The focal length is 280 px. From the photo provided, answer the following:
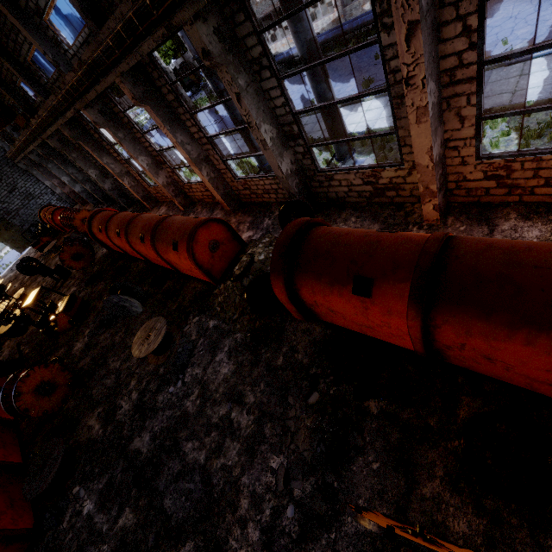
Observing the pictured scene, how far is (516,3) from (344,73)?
872cm

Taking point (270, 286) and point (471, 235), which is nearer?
point (471, 235)

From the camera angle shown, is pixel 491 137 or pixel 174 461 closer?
pixel 174 461

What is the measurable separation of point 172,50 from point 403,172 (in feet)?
225

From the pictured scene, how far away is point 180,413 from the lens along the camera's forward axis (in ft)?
26.6

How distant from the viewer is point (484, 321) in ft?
13.6

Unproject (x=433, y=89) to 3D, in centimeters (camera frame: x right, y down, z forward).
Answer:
(308, -365, 540)

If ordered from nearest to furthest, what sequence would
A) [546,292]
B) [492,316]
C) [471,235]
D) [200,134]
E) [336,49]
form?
1. [546,292]
2. [492,316]
3. [471,235]
4. [200,134]
5. [336,49]

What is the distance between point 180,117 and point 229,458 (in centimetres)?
1167

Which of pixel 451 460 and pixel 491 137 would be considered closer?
pixel 451 460

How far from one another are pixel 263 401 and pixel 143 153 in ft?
44.5

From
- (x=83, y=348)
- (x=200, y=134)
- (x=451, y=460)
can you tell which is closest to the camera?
(x=451, y=460)

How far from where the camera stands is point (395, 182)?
8.19 meters

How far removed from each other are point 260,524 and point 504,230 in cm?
847

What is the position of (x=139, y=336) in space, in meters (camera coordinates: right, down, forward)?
(-4.97, 2.21, 10.04)

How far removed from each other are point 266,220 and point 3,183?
34.7 meters

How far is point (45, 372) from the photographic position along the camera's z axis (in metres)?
10.7

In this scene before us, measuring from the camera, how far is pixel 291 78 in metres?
23.5

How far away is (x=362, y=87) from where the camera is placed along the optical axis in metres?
15.7

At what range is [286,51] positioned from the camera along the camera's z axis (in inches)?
980

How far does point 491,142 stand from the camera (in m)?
8.74

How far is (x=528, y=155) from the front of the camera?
593cm

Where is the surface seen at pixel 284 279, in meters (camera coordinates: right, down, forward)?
(0.20, 0.09, 6.59)
